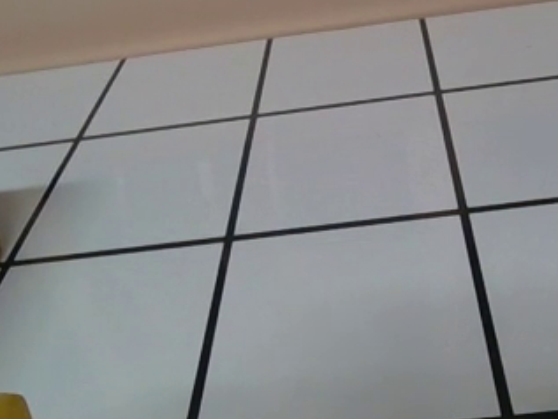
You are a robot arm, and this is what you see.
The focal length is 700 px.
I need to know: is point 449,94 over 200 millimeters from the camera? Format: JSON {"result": true}
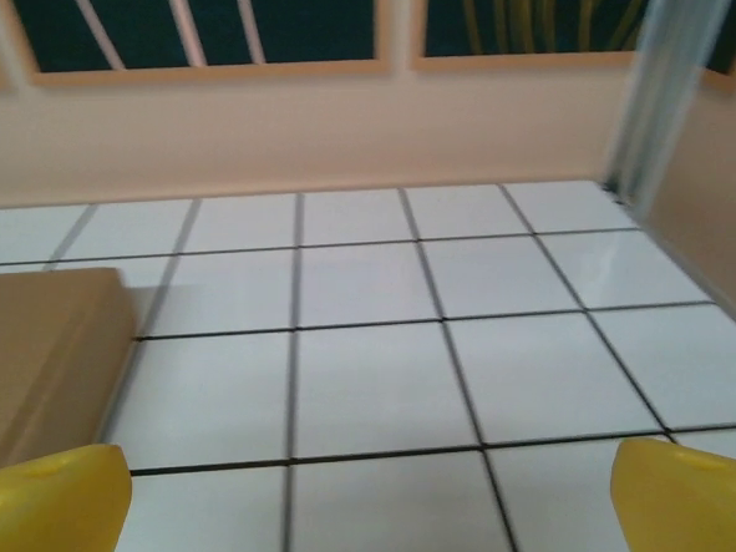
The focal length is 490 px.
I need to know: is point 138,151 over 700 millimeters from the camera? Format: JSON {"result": false}
